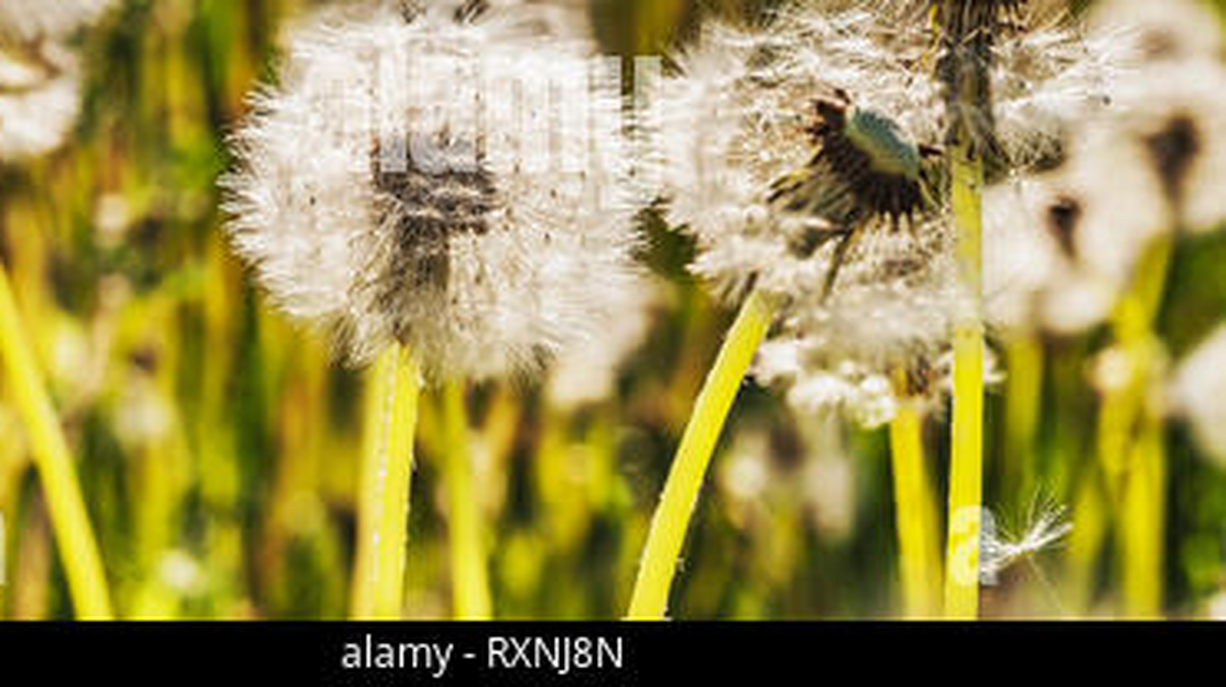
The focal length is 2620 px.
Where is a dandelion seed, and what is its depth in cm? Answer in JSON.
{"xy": [1022, 543], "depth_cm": 27.9}
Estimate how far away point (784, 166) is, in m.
0.27
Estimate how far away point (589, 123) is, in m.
0.28
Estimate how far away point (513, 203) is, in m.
0.28
